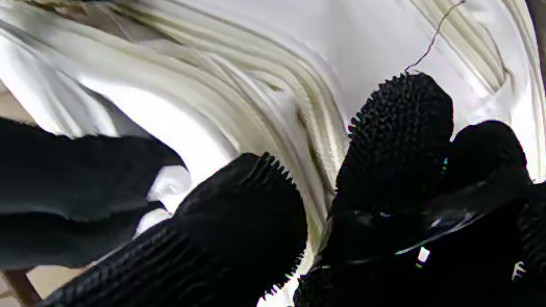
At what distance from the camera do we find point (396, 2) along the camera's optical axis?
16.4cm

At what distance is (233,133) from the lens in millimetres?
142

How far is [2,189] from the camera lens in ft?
0.491

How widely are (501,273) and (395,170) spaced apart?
2.9 cm

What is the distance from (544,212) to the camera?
100 millimetres

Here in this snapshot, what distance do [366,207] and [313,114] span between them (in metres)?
0.047

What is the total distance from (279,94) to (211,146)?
0.021 metres

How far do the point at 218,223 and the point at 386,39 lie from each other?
0.090 m

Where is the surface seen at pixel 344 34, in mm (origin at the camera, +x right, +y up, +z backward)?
(21, 34, -160)

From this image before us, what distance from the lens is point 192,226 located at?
0.093 meters

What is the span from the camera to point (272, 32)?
158mm

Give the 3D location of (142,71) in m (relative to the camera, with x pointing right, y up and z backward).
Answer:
(-0.032, 0.021, -0.155)

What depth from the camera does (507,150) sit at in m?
0.113

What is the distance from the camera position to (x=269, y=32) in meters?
0.158

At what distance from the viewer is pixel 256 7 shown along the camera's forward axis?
165 millimetres

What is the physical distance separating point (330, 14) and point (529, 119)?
0.236 feet

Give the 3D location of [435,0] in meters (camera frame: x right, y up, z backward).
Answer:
(0.048, 0.046, -0.163)
